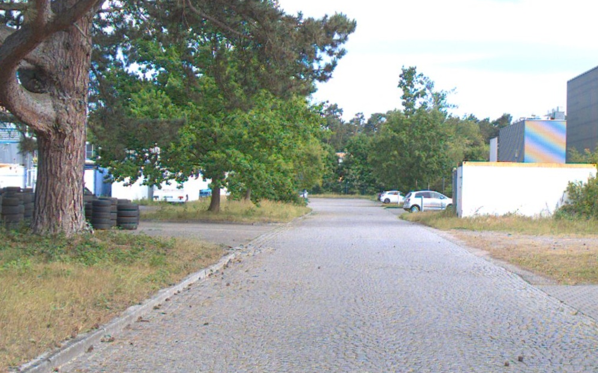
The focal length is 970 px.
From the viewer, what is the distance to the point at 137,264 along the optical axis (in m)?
16.4

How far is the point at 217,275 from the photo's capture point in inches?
724

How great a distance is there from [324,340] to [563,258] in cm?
1485

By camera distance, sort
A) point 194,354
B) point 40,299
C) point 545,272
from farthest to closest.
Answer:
point 545,272
point 40,299
point 194,354

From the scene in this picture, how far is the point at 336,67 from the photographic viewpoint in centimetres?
2540

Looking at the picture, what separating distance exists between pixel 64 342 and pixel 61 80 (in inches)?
415

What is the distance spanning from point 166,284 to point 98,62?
10094 mm

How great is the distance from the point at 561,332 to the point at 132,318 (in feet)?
16.4

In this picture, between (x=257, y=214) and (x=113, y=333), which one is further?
(x=257, y=214)

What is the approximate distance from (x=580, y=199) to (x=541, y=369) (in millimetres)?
35779

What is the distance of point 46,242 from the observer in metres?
17.2

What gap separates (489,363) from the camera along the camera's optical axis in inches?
351

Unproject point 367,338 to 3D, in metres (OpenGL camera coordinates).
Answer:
(0.73, -1.55, -10.28)

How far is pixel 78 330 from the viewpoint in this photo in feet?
32.7

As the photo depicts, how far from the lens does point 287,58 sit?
22.2 metres

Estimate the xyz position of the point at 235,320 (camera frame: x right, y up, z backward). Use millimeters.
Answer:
(-761, -1530, -11661)

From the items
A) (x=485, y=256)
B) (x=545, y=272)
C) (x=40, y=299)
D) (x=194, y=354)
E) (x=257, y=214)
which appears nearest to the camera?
(x=194, y=354)

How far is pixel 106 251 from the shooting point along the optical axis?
59.4 ft

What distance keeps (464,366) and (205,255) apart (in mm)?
11977

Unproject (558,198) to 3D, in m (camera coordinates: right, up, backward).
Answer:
(11.81, -0.54, -43.38)

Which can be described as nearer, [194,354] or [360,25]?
[194,354]

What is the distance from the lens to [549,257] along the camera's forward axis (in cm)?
2362

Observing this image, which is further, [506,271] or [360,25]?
[360,25]
